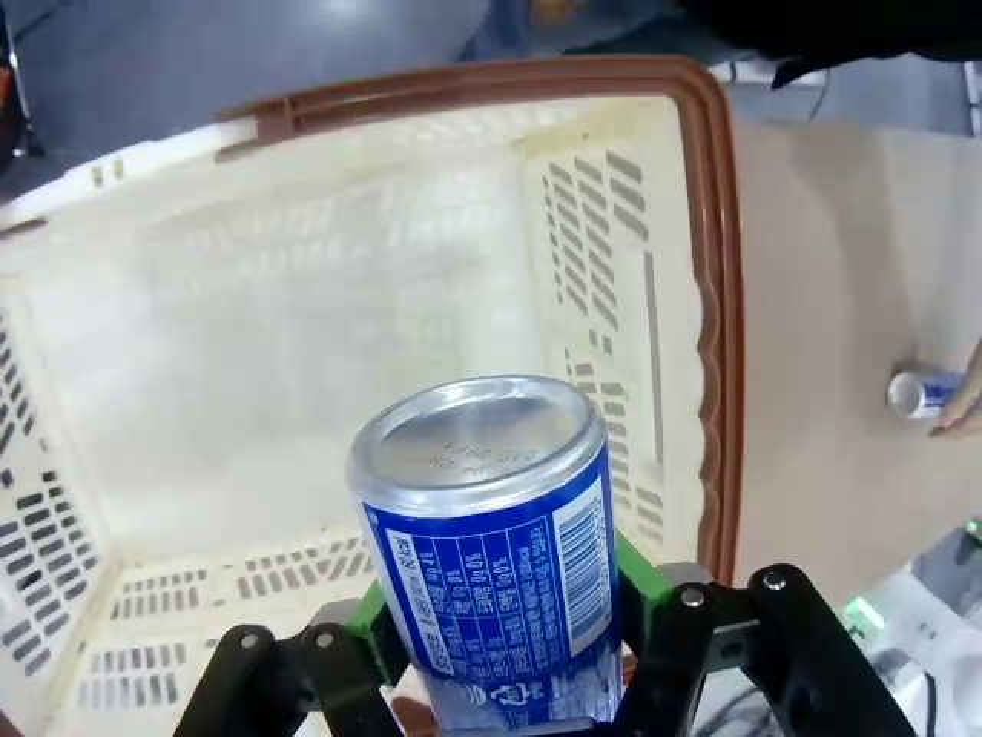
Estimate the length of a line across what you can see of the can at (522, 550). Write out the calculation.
Actual span ≈ 4.8 cm
Edge pixels: (375, 563), (614, 543)
Span in the image = sqrt((614 - 375)^2 + (563 - 543)^2) = 240 px
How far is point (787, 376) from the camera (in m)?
0.454
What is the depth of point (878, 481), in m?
0.540
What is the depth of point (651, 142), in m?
0.188
